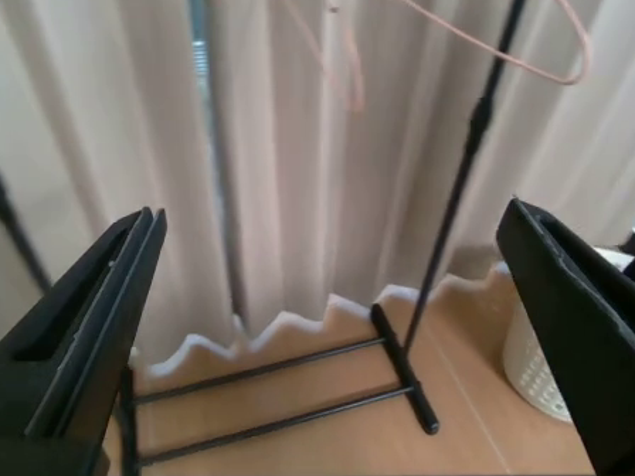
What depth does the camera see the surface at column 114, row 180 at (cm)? It's roughly 85.2 cm from the lens.
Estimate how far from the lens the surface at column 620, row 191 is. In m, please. Its depth is about 1.480 m.
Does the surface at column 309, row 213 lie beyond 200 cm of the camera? nope
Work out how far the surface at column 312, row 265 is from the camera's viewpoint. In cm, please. That's 121.9 cm.
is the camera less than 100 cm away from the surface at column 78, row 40 yep
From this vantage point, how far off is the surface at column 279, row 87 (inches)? About 34.4 in from the camera.
